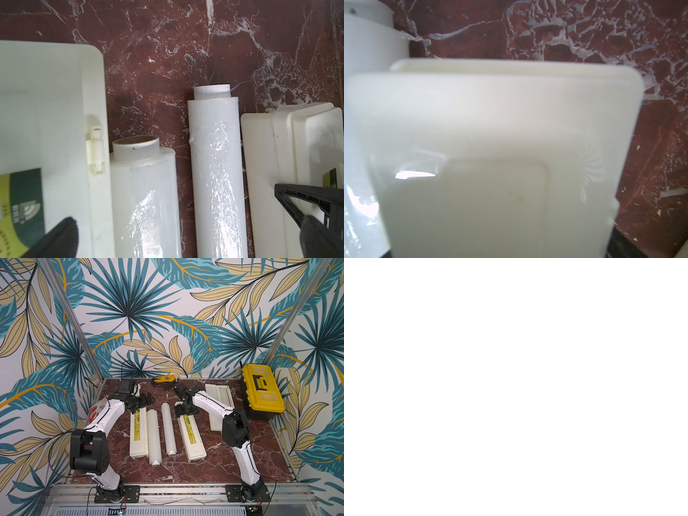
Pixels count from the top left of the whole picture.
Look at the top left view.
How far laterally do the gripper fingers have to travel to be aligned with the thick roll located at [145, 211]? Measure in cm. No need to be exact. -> 3 centimeters left
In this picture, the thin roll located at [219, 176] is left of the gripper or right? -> right
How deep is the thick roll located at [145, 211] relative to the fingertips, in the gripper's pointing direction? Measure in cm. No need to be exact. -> ~6 centimeters
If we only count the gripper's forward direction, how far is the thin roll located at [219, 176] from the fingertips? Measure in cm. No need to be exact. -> ~10 centimeters
